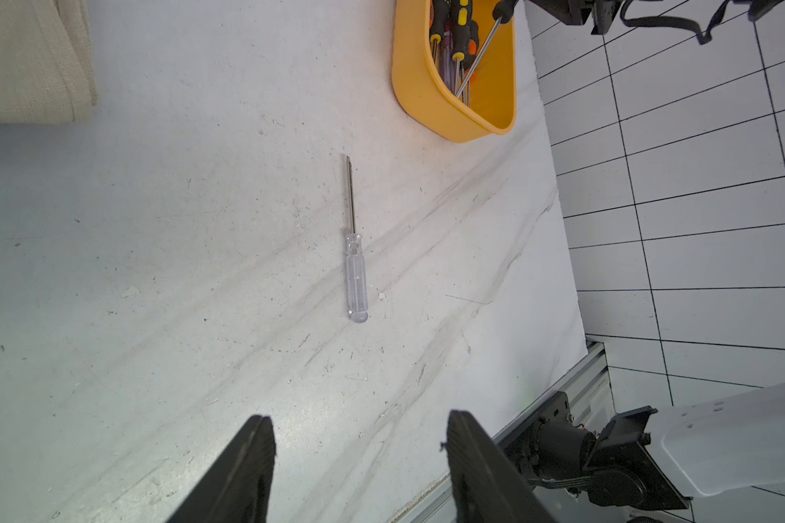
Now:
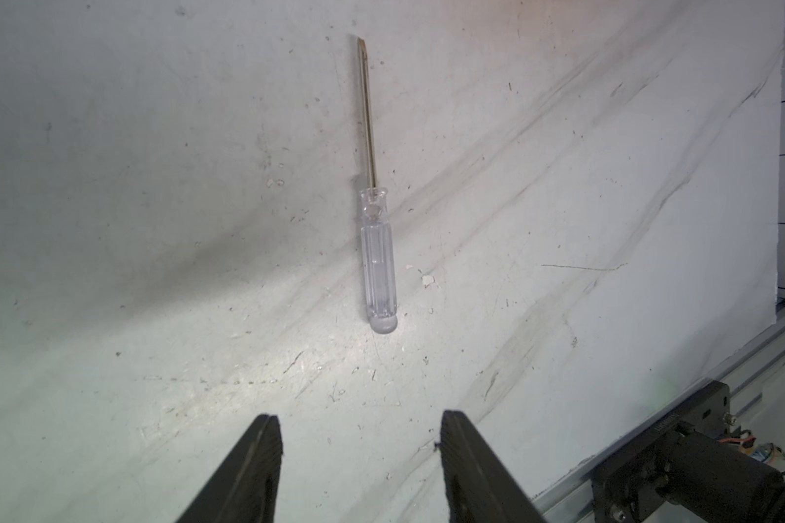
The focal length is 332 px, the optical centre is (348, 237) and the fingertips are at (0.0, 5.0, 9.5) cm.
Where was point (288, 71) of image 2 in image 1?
[310, 167]
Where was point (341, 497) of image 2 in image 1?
[330, 447]
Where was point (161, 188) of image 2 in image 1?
[241, 221]
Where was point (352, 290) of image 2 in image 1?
[340, 296]
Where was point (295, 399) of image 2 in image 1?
[305, 366]
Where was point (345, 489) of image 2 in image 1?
[333, 441]
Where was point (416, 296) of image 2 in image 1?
[375, 305]
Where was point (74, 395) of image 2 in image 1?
[175, 345]
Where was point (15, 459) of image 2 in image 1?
[132, 387]
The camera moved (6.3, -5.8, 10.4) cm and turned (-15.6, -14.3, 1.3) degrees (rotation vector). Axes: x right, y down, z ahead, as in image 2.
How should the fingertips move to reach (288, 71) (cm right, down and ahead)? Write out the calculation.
In image 1: (310, 167)
Lens distortion: small
With the camera's turn undone = (310, 167) rotated by (15.6, 14.3, -1.3) degrees = (391, 63)
Parallax in x = 391 - 288 = 103 px
Pixels from centre = 391 - 348 = 43 px
Depth = (focal length * move right - pixels from centre * move ahead) / parallax = (332 * 6.3 - 43 * 10.4) / 103 = (2091.6 - 447.2) / 103 = 1644.4 / 103 = 16.0 cm
Right of the camera ≈ -2.9 cm
Down from the camera ≈ -7.5 cm
From the fingertips = (right, down, depth) - fingertips = (-2.9, -7.5, 16.0) - (0.0, 5.0, 9.5) = (-2.9, -12.5, 6.5) cm
If I closed now, would that point be between the fingertips? no
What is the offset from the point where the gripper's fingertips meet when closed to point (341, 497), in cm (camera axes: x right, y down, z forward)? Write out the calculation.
In image 1: (330, 447)
Lens distortion: small
With the camera's turn undone = (330, 447) rotated by (15.6, 14.3, -1.3) degrees = (415, 338)
Parallax in y = 338 - 497 = -159 px
Pixels from centre = 338 - 237 = 101 px
Depth = (focal length * move down - pixels from centre * move ahead) / parallax = (332 * (-5.8) - 101 * 10.4) / (-159) = (-1925.6 - 1050.4) / (-159) = -2976 / (-159) = 18.7 cm
Right of the camera ≈ -0.5 cm
Down from the camera ≈ 13.8 cm
From the fingertips = (right, down, depth) - fingertips = (-0.5, 13.8, 18.7) - (0.0, 5.0, 9.5) = (-0.5, 8.8, 9.2) cm
If I closed now, would that point be between the fingertips? no
